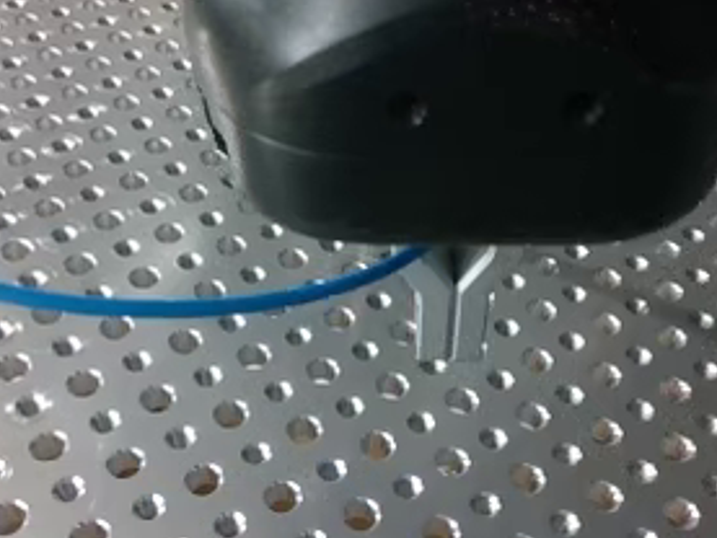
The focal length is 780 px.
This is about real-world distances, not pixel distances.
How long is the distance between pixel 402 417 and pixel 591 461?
5.1 cm

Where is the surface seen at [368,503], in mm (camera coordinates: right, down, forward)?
(3, 57, 191)

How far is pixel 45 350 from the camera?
21.6 cm

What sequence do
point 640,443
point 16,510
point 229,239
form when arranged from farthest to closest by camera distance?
point 229,239 > point 640,443 > point 16,510

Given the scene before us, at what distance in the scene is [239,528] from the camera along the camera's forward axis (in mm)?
185

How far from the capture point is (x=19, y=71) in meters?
0.301

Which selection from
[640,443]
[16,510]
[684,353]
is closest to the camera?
[16,510]

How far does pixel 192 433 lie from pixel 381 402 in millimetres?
50

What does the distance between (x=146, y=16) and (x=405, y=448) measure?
0.223 m

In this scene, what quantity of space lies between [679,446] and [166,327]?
14.4cm

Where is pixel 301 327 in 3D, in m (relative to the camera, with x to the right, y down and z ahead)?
(-0.016, 0.017, 0.226)

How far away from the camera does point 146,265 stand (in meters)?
0.239

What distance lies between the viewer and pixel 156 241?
246 millimetres

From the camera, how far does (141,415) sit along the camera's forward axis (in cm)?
20.4

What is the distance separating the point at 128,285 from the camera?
9.18 inches

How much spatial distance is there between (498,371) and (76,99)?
0.595 feet

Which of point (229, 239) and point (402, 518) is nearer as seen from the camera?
point (402, 518)

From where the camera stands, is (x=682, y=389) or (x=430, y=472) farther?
(x=682, y=389)

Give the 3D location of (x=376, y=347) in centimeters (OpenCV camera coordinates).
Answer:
(0.5, 2.3, 22.3)

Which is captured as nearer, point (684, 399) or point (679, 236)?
point (684, 399)

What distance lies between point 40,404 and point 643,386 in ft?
0.536

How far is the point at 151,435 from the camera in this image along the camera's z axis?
0.655ft

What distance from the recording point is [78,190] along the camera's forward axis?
0.259 m
